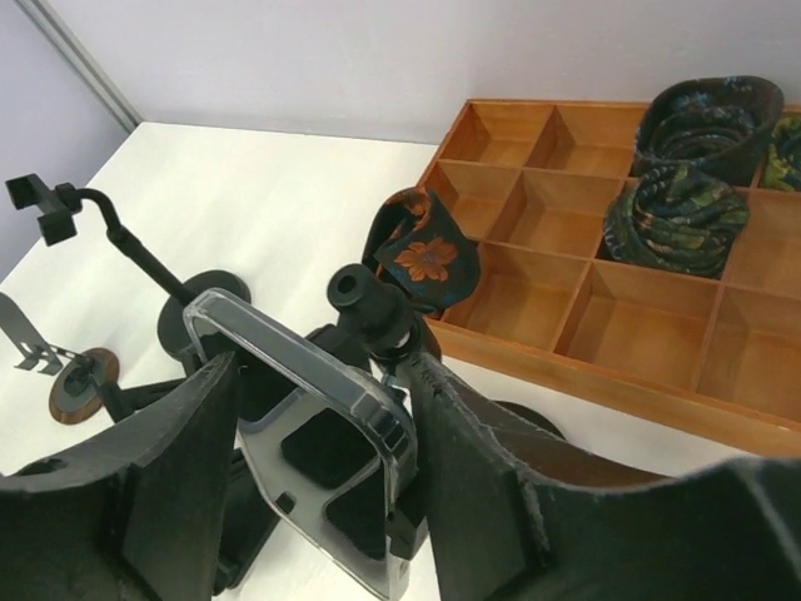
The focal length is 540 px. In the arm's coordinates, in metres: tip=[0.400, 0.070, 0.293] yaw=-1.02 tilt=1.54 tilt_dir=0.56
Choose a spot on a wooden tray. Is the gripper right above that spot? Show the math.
Wooden tray: at (725, 357)
Where the gripper would land: (324, 363)
Gap right in the picture ≈ 0.187 m
Gap up in the picture ≈ 0.115 m
Picture right, in the arm's axes = (cos(yaw), sin(yaw)) = (cos(-1.02), sin(-1.02)) = (0.523, -0.852)
Picture up, in the arm's axes = (-sin(yaw), cos(yaw)) = (0.852, 0.523)
Move = gap right · picture right + gap up · picture up = 0.187 · (0.523, -0.852) + 0.115 · (0.852, 0.523) = (0.196, -0.099) m
New position = tip + move = (0.400, 0.070) + (0.196, -0.099) = (0.596, -0.029) m
Distance to move = √(0.196² + (-0.099)²) = 0.220 m
Lined up (within 0.02 m)? 0.220 ≥ 0.02, so no
